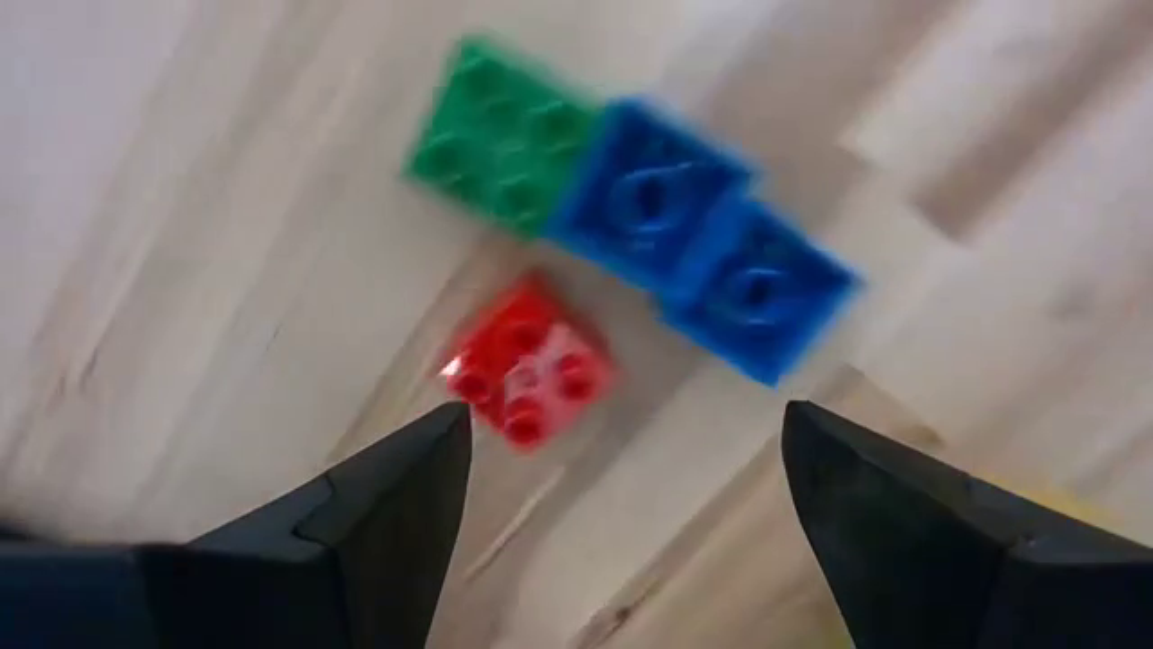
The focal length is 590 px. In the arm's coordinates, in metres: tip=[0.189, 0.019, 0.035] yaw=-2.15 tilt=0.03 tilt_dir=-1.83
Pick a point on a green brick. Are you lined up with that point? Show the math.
Green brick: at (501, 134)
Where the gripper would land: (613, 342)
Error right in the image ≈ -0.024 m
Error up in the image ≈ 0.053 m
Image right, in the arm's axes = (cos(yaw), sin(yaw)) = (cos(-2.15), sin(-2.15)) = (-0.547, -0.837)
Image up, in the arm's axes = (-sin(yaw), cos(yaw)) = (0.837, -0.547)
Move = error right × image right + error up × image up = -0.024 × (-0.547, -0.837) + 0.053 × (0.837, -0.547) = (0.057, -0.009) m
Goal = tip + move = (0.189, 0.019) + (0.057, -0.009) = (0.246, 0.010) m
Length of the move = √(0.057² + (-0.009)²) = 0.058 m
Lined up (within 0.02 m)? 0.058 ≥ 0.02, so no
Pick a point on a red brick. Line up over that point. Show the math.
Red brick: at (525, 368)
Where the gripper would land: (613, 342)
Error right in the image ≈ -0.022 m
Error up in the image ≈ 0.001 m
Image right, in the arm's axes = (cos(yaw), sin(yaw)) = (cos(-2.15), sin(-2.15)) = (-0.547, -0.837)
Image up, in the arm's axes = (-sin(yaw), cos(yaw)) = (0.837, -0.547)
Move = error right × image right + error up × image up = -0.022 × (-0.547, -0.837) + 0.001 × (0.837, -0.547) = (0.013, 0.018) m
Goal = tip + move = (0.189, 0.019) + (0.013, 0.018) = (0.202, 0.037) m
Length of the move = √(0.013² + 0.018²) = 0.022 m
Lined up to begin with (within 0.02 m)? 0.022 ≥ 0.02, so no
